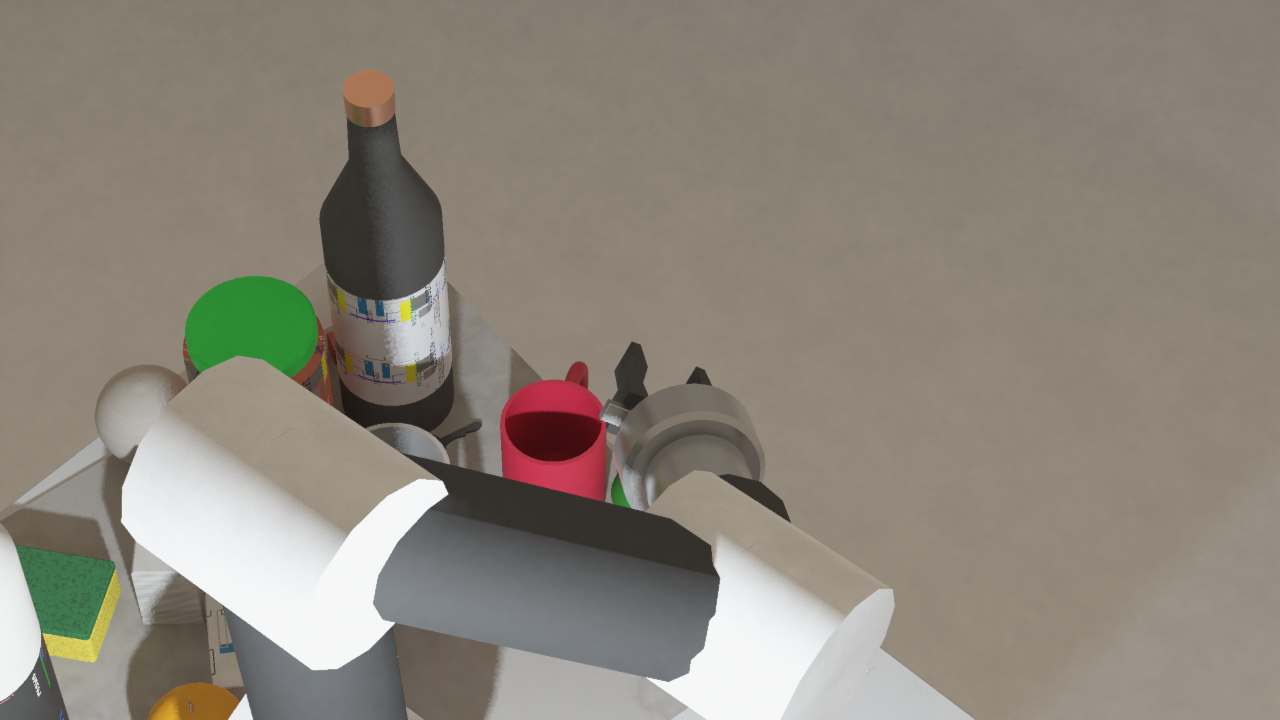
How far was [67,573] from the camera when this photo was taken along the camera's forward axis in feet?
5.45

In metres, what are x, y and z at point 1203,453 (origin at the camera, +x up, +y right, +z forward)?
(-0.098, 0.588, 2.770)

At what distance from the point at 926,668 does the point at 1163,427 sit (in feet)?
1.31

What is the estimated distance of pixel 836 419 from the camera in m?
2.79

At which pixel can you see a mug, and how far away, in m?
(556, 436), 1.746 m

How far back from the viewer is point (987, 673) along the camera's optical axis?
8.545 feet

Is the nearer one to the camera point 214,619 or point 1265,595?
point 214,619

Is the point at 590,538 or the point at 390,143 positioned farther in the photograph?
the point at 390,143

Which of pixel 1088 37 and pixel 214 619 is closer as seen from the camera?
pixel 214 619

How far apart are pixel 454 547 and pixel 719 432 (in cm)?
24.1

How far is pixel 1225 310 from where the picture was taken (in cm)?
288.7

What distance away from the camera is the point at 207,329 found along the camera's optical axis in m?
1.64

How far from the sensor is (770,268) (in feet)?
9.56

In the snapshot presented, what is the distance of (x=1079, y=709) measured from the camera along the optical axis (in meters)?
2.58

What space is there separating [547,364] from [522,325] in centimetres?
6.0

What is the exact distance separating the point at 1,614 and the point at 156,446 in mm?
245

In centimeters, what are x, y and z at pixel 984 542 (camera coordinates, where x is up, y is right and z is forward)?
(-18.6, 35.0, 269.8)

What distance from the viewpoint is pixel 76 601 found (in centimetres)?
165.0
